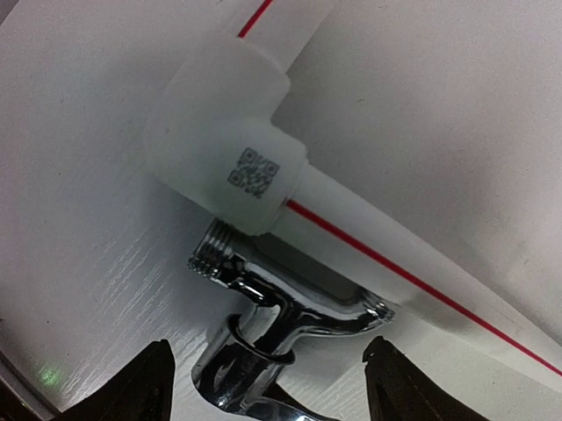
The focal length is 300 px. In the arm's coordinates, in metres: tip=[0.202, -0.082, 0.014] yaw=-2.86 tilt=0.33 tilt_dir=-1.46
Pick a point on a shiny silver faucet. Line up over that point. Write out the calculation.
Shiny silver faucet: pixel (290, 307)
Where the gripper would land: (273, 346)
Gap right in the picture ≈ 0.006 m
Gap up in the picture ≈ 0.015 m
Picture right, in the arm's axes = (cos(yaw), sin(yaw)) = (cos(-2.86), sin(-2.86)) = (-0.961, -0.278)
Picture up, in the arm's axes = (-sin(yaw), cos(yaw)) = (0.278, -0.961)
Move = gap right * picture right + gap up * picture up = 0.006 * (-0.961, -0.278) + 0.015 * (0.278, -0.961) = (-0.002, -0.016) m
Target = tip + move = (0.202, -0.082) + (-0.002, -0.016) = (0.200, -0.098) m
Length of the move = sqrt((-0.002)^2 + (-0.016)^2) = 0.016 m
Lined up before moving (within 0.02 m)? 0.016 < 0.02, so yes
